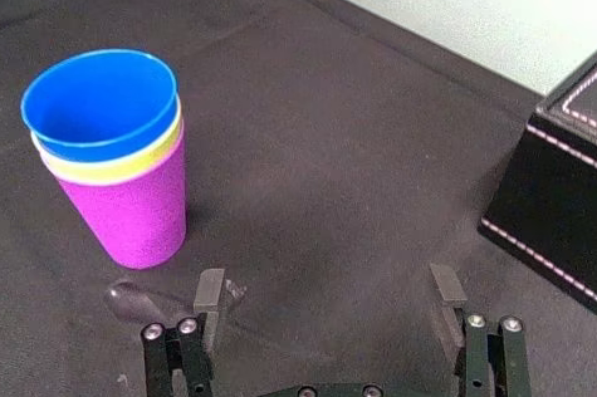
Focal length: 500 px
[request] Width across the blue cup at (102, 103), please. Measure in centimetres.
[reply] 6.1 cm
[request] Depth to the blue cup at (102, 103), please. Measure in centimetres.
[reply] 23.7 cm
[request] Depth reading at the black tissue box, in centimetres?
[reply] 22.5 cm
